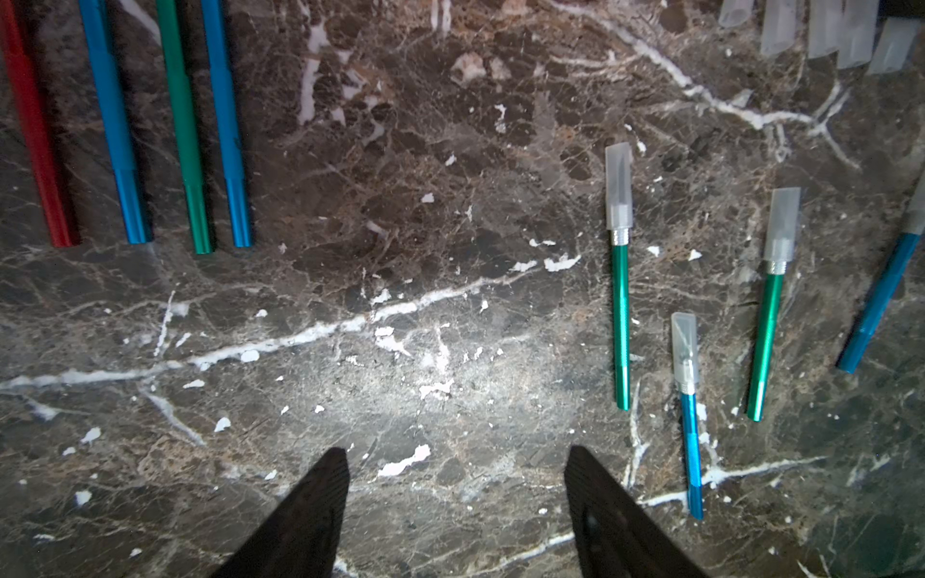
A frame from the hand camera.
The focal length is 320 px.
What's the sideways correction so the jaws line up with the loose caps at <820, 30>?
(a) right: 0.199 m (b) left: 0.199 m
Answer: (a)
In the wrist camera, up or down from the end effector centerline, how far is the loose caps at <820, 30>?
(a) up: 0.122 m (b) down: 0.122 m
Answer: (a)
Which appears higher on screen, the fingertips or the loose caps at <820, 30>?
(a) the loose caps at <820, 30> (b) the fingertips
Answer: (a)
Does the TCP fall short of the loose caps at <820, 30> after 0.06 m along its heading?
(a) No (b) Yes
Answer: (b)
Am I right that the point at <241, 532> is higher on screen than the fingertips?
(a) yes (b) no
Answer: (b)
